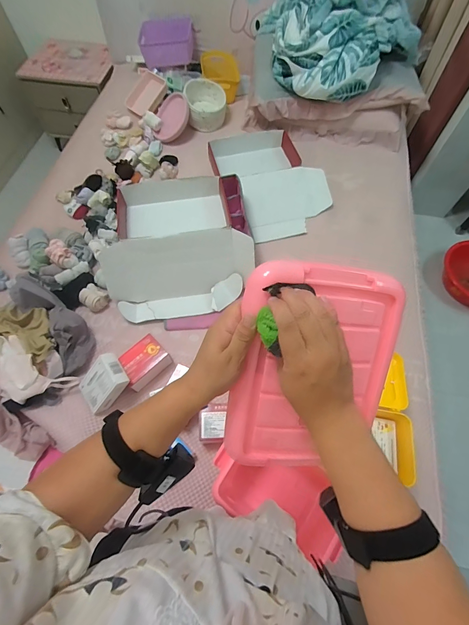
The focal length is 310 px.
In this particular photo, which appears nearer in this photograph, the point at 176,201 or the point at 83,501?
the point at 83,501

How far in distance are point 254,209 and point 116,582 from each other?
1157mm

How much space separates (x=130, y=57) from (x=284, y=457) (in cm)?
214.6

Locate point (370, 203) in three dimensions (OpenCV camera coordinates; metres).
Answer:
(0.536, -0.432, 1.220)

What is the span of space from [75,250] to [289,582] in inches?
41.64

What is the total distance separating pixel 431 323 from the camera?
177.1 cm

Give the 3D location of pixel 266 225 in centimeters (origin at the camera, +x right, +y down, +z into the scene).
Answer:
(12.4, -33.9, 120.9)

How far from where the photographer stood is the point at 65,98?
1.90 metres

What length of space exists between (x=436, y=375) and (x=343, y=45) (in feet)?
5.34

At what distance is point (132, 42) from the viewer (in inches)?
65.62

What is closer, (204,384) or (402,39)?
(204,384)

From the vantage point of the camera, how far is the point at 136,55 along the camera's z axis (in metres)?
1.71

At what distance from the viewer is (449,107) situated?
4.878ft

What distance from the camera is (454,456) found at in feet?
4.91

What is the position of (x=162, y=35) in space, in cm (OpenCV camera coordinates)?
(-35.6, -137.0, 152.5)

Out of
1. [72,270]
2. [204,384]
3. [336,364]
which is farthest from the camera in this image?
[72,270]

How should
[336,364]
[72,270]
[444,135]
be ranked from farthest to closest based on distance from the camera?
[444,135] > [72,270] > [336,364]

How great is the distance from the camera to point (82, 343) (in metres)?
0.92

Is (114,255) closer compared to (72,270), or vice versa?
(114,255)

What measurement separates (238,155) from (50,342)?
3.489 feet

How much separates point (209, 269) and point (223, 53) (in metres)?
1.38

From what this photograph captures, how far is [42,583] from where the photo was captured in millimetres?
244

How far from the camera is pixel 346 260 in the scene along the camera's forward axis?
1134 mm
